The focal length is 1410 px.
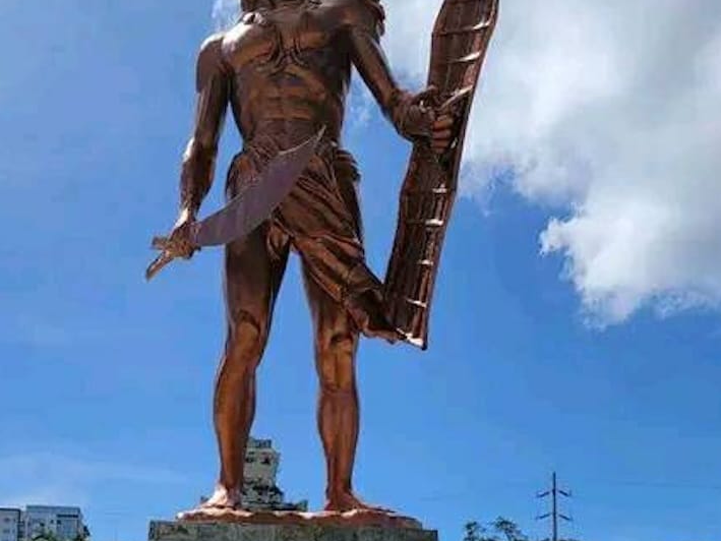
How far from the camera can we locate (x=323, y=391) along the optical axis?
28.3 ft

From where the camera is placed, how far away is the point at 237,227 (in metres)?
8.53

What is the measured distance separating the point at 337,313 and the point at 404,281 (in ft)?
1.52

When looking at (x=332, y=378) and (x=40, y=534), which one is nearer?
(x=332, y=378)

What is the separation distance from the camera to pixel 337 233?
8.73 m

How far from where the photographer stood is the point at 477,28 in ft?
29.8

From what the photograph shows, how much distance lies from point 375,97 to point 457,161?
2.41 feet

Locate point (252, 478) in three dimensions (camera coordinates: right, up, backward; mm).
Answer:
(-2185, -4210, -28562)

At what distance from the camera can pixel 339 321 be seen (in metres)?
8.70

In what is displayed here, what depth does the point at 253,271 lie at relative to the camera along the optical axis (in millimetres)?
8755

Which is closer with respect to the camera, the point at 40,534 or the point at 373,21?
the point at 373,21

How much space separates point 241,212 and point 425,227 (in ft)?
3.83

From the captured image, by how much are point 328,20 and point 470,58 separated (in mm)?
935

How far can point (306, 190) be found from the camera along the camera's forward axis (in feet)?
28.6

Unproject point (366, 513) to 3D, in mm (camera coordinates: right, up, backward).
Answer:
(34, -1420, -8292)

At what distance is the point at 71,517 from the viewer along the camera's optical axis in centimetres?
7085

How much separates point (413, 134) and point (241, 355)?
176cm

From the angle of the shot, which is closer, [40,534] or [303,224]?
[303,224]

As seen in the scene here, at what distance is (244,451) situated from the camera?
28.3 feet

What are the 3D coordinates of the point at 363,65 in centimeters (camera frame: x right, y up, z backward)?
(2, 132, -905)

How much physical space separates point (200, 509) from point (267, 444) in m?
32.0
